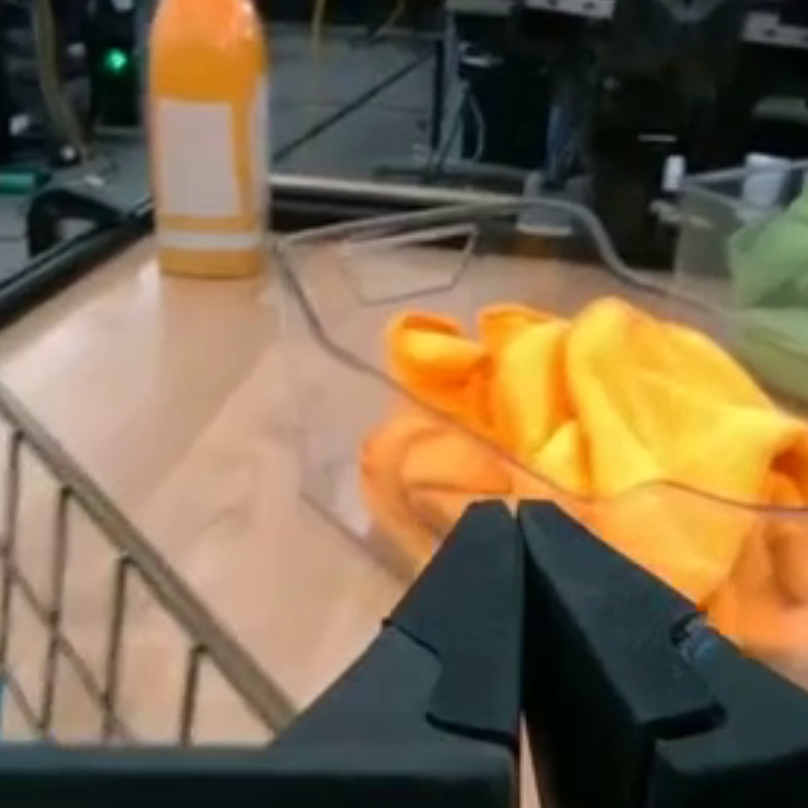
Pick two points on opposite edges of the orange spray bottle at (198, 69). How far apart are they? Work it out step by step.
Real size ≈ 7.3 cm
Endpoints: (152, 67), (266, 72)
Apparent size = sqrt((266 - 152)^2 + (72 - 67)^2) = 114 px
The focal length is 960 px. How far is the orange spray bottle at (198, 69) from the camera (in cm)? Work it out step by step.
Depth = focal length * real size / apparent size = 960 * 7.3 / 114 = 61.5 cm
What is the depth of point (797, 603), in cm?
31.8
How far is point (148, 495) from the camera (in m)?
0.414
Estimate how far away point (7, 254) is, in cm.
343.8
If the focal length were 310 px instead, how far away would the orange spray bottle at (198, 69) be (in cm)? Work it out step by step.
Depth = focal length * real size / apparent size = 310 * 7.3 / 114 = 19.9 cm
